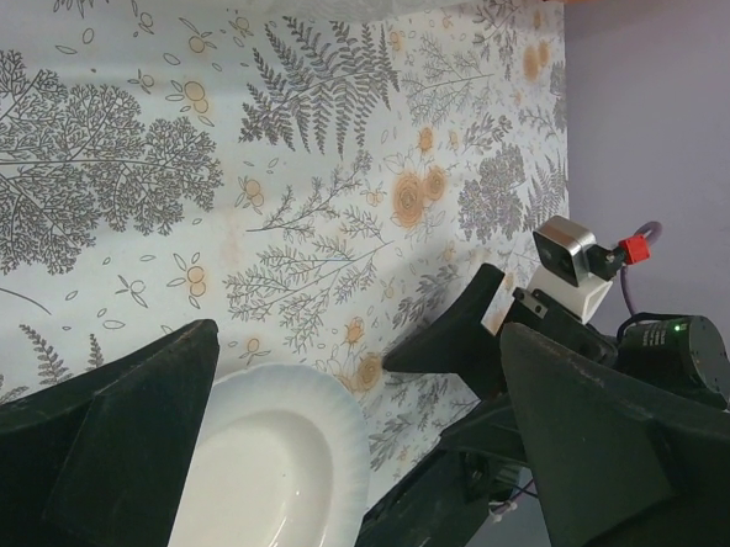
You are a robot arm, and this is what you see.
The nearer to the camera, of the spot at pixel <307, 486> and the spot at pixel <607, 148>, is the spot at pixel <307, 486>.
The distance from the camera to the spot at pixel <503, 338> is 15 cm.
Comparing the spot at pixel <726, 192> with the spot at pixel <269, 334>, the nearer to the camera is the spot at pixel <269, 334>.
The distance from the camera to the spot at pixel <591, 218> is 70 cm.
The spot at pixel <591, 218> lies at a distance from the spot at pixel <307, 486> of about 58 cm.
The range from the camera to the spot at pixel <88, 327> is 22 cm.
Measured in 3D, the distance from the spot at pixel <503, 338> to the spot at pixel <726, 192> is 61 cm.
